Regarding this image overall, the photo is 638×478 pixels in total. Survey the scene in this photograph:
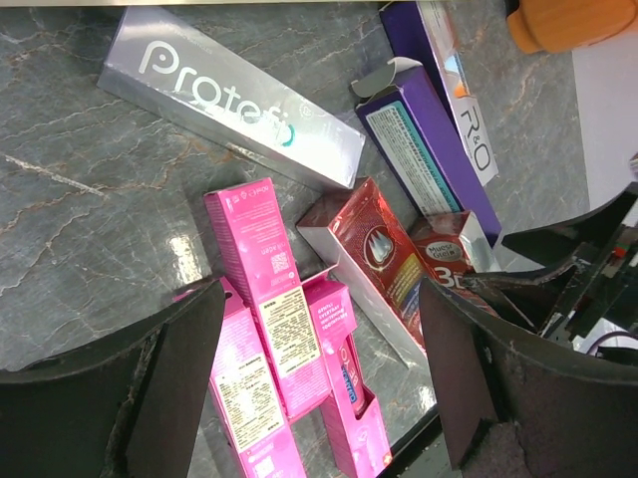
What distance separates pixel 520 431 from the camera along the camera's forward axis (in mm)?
70

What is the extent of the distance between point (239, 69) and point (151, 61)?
5.0 centimetres

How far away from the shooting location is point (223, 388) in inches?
9.20

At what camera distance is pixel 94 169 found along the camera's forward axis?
0.219 m

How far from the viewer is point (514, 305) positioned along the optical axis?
12.22 inches

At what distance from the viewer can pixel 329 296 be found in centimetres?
28.3

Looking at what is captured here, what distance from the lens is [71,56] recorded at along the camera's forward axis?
0.693ft

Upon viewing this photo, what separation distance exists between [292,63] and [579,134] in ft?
1.837

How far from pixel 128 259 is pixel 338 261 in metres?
0.143

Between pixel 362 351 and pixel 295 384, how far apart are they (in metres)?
0.097

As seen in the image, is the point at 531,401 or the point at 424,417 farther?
the point at 424,417

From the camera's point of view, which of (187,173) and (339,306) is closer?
(187,173)

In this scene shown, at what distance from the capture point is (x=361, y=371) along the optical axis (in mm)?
345

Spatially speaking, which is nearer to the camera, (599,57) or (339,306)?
(339,306)

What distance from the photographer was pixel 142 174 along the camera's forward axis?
23.5 cm

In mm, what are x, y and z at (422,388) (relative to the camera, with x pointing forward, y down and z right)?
(397, 152, 100)

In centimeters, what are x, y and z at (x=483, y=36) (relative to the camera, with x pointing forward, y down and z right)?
(45.8, -24.2, 18.9)
